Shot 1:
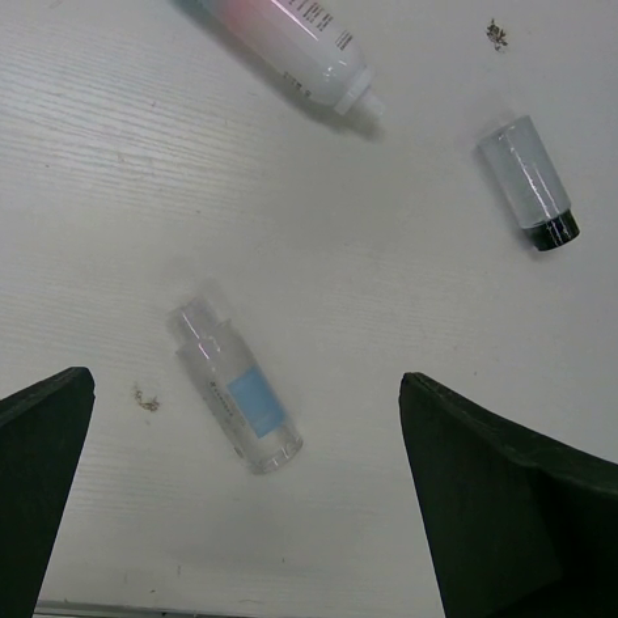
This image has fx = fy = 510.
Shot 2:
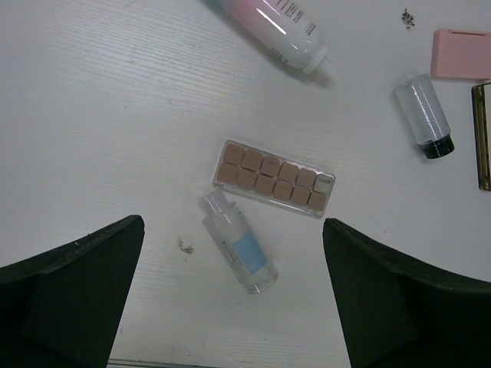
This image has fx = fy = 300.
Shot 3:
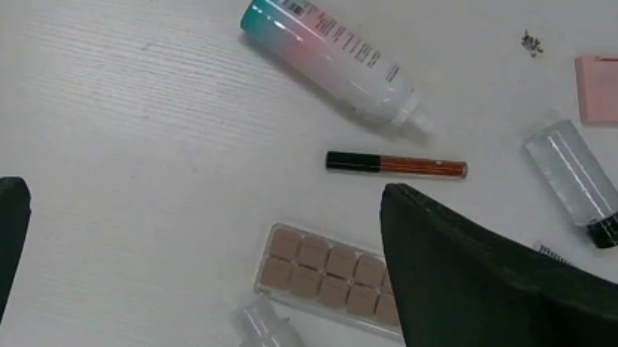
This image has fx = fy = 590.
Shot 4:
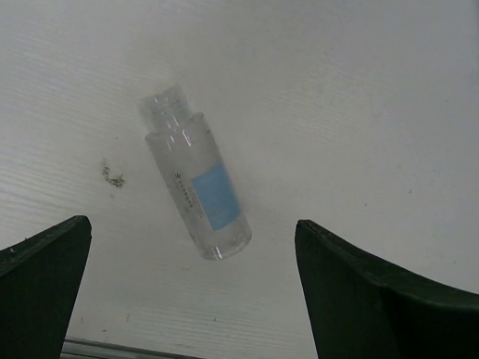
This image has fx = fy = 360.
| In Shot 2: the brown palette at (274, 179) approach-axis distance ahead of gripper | 13 centimeters |
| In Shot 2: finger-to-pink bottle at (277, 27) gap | 21 centimeters |
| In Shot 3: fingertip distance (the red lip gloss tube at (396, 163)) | 31 centimeters |
